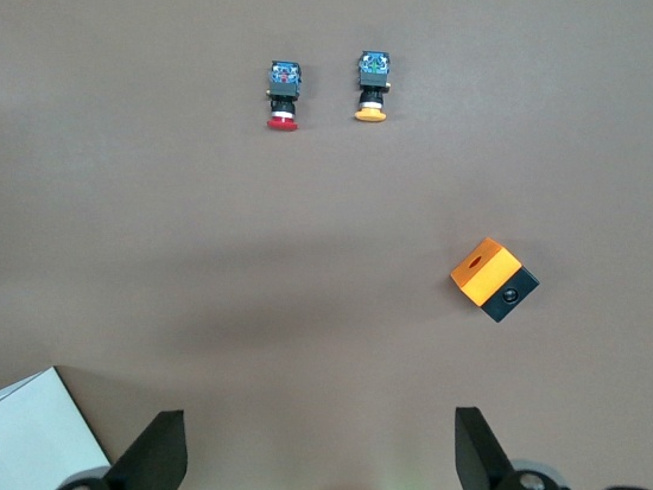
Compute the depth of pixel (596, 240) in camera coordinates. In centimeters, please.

59.3 centimeters from the camera.

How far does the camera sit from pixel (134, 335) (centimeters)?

It's 67.3 centimeters away.

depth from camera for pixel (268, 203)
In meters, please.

Roughly 0.622 meters from the viewpoint.

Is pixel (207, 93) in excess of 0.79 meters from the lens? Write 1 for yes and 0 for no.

0

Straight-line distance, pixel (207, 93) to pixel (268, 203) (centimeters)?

It's about 16.1 centimeters.

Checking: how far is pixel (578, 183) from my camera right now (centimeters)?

About 58.2 centimeters from the camera.

